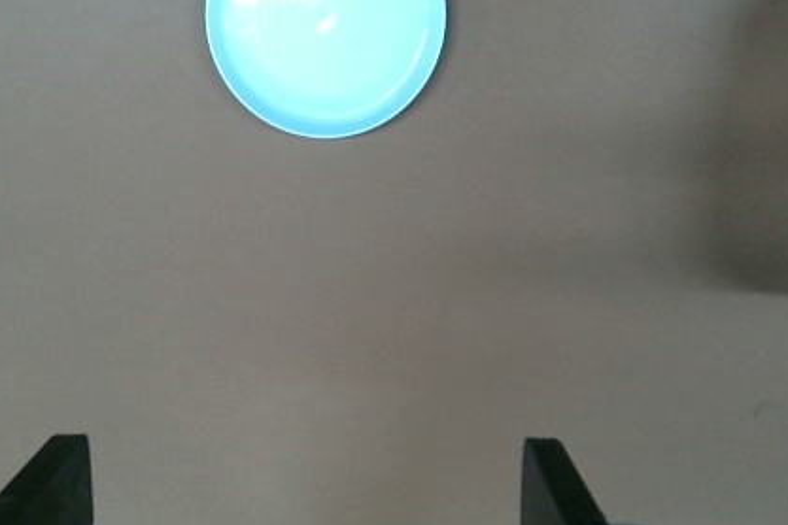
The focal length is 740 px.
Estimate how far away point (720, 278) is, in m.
0.599
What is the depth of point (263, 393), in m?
0.652
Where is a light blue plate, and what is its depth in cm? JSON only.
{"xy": [327, 0], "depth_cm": 57.5}
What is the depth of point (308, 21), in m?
0.579
